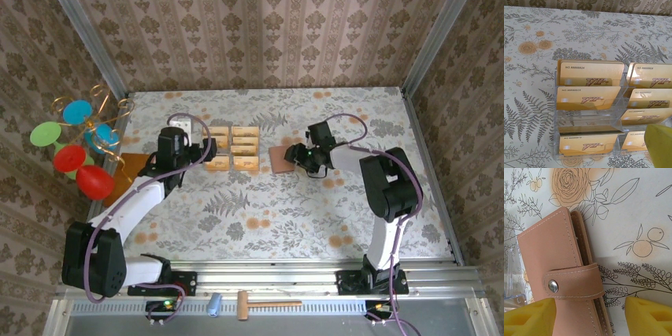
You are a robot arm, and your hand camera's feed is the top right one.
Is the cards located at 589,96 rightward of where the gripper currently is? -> Yes
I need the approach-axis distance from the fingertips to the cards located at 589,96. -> Approx. 0.102 meters.
